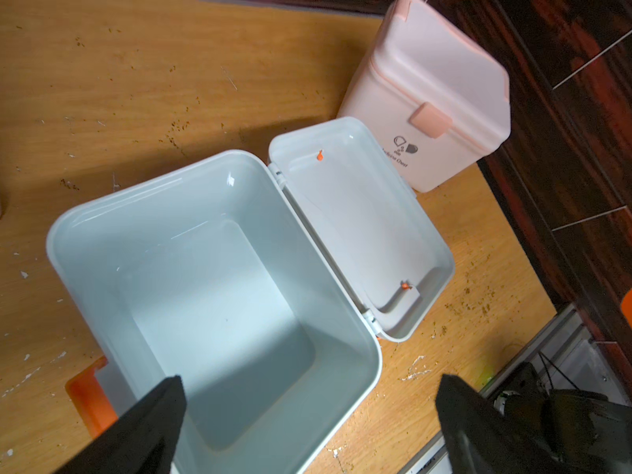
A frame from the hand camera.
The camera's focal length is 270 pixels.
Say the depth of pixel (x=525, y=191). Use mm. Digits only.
581
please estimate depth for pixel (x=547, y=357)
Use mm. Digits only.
492
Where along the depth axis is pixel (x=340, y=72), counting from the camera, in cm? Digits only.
51.2
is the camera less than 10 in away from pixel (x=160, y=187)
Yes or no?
Yes.
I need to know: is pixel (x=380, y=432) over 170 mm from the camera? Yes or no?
Yes.
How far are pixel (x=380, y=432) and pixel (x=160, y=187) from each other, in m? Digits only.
0.351
